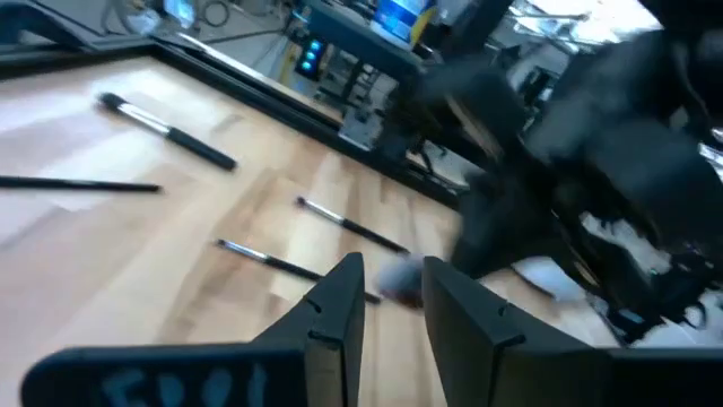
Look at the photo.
I need to know: is pixel (229, 101) nearer the camera than pixel (52, 23) is?
No

I need to know: is pixel (442, 339) nearer the camera than pixel (66, 50) is?
Yes

I need to know: is pixel (537, 279) nearer the camera than pixel (205, 253) is?
No

How far is pixel (229, 101) to pixel (537, 279) (meters)?
0.472

what is distance of pixel (173, 254) to the camera
Use meters.
0.244

How much distance lies between pixel (205, 253) and pixel (442, 339), point to point (meters)?
0.217

What's the 3D distance pixel (173, 254) to pixel (66, 50) (meters)?
0.276

